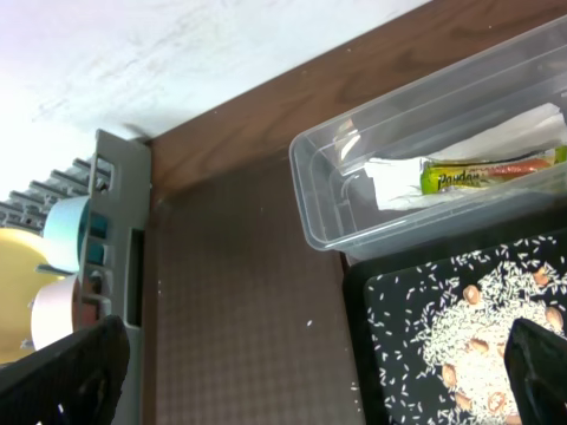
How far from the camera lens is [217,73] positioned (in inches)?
22.88

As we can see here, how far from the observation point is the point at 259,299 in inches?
18.80

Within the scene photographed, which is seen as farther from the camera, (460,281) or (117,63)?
(117,63)

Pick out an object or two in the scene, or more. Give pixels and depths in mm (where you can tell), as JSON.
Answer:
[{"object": "clear plastic rectangular tub", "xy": [327, 202]}, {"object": "small yellow-green snack wrapper", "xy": [493, 171], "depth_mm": 370}, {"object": "shallow black rectangular tray", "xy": [380, 342], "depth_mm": 389}, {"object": "whitish-beige rice scraps", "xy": [481, 331], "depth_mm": 345}]

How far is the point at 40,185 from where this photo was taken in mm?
659

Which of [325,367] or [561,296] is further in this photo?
[325,367]

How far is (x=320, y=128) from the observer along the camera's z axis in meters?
0.389

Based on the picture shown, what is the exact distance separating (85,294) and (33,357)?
47.4 cm

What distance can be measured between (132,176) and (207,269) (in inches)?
8.47

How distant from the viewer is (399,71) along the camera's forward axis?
19.29 inches

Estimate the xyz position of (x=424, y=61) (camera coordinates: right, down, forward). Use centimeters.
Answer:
(18.1, -19.3, 47.6)

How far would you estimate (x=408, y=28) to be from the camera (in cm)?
50.5

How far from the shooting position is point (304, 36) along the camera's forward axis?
0.535 metres

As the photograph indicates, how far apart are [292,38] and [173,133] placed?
267mm

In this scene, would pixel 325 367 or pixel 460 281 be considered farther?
pixel 325 367

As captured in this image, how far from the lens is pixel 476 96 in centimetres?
38.9

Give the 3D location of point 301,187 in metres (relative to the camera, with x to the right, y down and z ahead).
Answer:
(0.019, -0.025, 0.382)

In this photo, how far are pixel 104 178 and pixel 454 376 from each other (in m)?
0.532
